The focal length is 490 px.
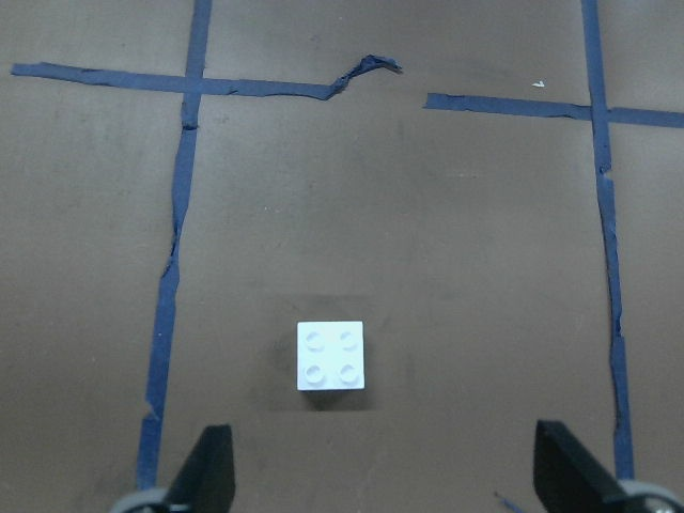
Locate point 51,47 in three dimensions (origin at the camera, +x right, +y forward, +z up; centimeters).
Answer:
(-17.2, 28.5, 12.0)

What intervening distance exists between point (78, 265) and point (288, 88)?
0.496 ft

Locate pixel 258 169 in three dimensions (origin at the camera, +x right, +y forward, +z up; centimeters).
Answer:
(-5.1, 27.8, 4.7)

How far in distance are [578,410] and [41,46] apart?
364mm

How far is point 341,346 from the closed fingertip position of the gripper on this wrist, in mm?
82

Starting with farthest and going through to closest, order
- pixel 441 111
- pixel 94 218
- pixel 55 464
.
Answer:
pixel 441 111, pixel 94 218, pixel 55 464

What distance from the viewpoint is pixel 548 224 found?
0.924 feet

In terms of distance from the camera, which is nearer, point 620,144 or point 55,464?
point 55,464

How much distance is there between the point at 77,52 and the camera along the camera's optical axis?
0.938 ft

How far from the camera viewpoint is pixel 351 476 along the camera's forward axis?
0.25 metres

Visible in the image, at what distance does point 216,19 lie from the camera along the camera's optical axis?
11.65 inches

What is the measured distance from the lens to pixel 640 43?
1.021ft

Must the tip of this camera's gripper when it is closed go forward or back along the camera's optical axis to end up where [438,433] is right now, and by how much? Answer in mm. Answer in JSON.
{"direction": "forward", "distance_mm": 94}

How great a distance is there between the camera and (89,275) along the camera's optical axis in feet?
0.85

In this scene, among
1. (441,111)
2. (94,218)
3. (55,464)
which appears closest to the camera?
(55,464)

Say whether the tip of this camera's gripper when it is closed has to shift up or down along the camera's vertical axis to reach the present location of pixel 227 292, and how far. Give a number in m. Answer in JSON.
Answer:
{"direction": "up", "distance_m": 0.039}

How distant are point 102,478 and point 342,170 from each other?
0.20m

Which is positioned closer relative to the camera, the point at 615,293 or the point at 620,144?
the point at 615,293

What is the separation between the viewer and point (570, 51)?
30.6cm

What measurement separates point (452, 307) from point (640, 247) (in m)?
0.12

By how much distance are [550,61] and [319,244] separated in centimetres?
18.4

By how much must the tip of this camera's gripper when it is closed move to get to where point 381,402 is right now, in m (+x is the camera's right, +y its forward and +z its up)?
(0.006, 0.096, -0.017)

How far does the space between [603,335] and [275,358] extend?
178mm

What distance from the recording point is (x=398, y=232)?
27.5 centimetres

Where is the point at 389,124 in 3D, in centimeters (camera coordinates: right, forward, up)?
(2.4, 28.8, 7.5)

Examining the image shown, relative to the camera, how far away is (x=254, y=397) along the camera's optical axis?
252 mm

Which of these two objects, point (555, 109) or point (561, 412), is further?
point (555, 109)
